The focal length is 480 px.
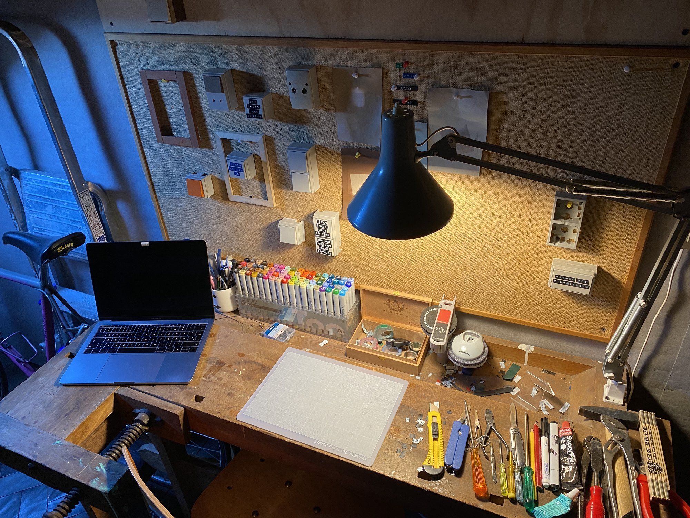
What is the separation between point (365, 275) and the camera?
1.61 metres

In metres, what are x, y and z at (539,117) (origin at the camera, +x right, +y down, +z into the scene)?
(0.46, -0.33, 1.15)

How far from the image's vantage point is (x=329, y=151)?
143 cm

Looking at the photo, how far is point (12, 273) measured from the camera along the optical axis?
7.07ft

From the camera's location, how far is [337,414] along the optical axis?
130 cm

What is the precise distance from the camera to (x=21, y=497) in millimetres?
2088

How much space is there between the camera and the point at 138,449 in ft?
6.97

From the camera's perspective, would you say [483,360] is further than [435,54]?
Yes

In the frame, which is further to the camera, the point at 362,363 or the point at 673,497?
the point at 362,363

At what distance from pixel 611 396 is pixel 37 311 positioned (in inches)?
104

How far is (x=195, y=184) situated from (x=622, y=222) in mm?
1261

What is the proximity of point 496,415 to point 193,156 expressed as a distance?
4.04ft

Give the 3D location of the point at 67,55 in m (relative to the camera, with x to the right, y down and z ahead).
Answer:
(-0.94, -0.69, 1.64)

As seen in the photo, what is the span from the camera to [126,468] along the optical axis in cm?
107

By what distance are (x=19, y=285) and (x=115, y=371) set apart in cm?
142

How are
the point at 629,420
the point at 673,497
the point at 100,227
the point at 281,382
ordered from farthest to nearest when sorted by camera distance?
1. the point at 100,227
2. the point at 281,382
3. the point at 629,420
4. the point at 673,497

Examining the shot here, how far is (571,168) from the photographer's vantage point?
86 cm

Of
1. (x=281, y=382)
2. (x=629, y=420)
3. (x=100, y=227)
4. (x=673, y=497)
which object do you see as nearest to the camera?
(x=673, y=497)

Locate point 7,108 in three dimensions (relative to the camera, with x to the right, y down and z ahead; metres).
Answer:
(-1.32, -0.59, 1.89)

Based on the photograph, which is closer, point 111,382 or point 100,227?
point 111,382

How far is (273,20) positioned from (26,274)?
201cm

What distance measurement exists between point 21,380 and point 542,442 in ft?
9.03

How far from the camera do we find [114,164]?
6.03 feet
